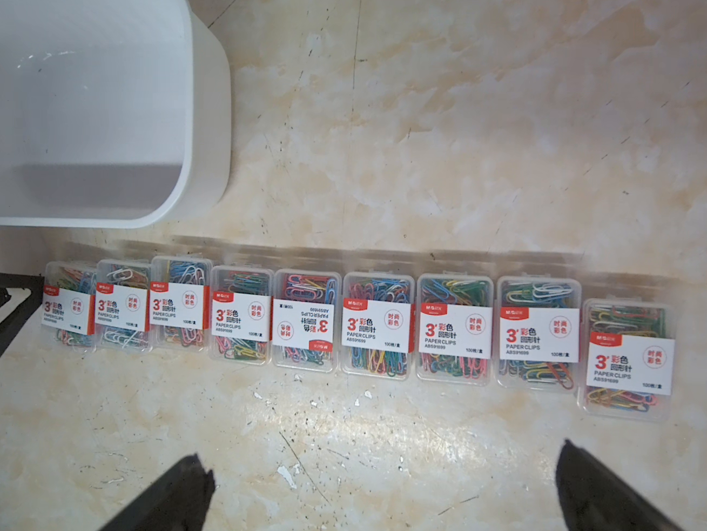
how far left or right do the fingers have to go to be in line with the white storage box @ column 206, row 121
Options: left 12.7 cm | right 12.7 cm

left 12.7 cm

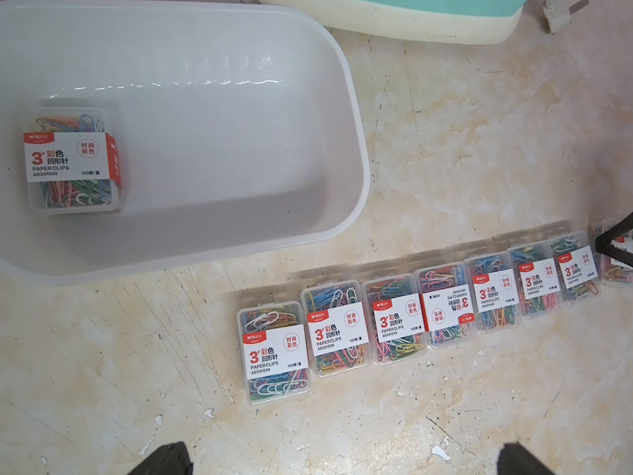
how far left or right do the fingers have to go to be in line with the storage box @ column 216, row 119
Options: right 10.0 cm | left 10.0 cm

left 10.0 cm

